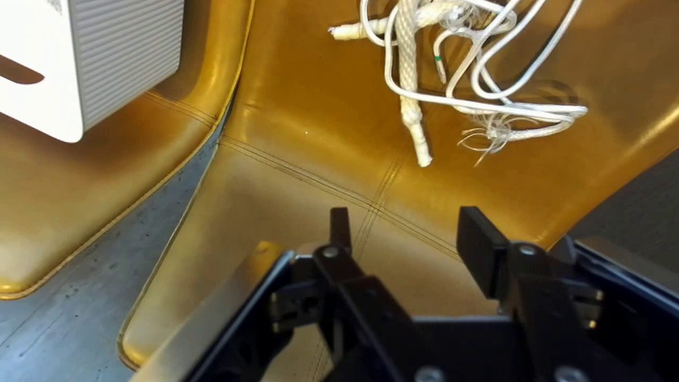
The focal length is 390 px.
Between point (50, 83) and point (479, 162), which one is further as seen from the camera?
point (479, 162)

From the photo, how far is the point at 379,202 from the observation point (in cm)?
48.5

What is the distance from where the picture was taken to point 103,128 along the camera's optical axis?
0.417 meters

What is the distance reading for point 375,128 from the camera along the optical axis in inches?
17.58

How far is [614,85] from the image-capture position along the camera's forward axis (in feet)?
1.173

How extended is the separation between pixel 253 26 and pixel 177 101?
0.123 m

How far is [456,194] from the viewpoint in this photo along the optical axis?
465 mm

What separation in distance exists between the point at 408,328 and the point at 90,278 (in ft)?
1.946

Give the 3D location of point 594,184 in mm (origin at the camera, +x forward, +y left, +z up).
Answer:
(412, -271, 7)

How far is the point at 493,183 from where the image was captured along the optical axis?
0.446m

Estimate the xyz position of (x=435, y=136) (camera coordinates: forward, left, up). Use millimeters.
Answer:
(434, -108, 61)

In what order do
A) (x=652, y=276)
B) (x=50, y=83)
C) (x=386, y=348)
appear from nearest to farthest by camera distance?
(x=386, y=348), (x=652, y=276), (x=50, y=83)

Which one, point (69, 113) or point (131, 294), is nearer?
point (69, 113)

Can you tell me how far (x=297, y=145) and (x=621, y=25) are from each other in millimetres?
334

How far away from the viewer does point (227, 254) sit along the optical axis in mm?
402

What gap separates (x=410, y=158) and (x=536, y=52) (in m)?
0.165

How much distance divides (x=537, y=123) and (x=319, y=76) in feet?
0.762

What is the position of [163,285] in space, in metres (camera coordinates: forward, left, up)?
(0.365, 0.164, -0.088)

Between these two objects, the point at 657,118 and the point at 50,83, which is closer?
the point at 50,83

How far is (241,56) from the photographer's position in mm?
437

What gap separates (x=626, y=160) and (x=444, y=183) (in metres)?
0.179

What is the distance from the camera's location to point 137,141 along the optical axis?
16.41 inches

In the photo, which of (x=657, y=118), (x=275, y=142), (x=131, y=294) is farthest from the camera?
(x=131, y=294)
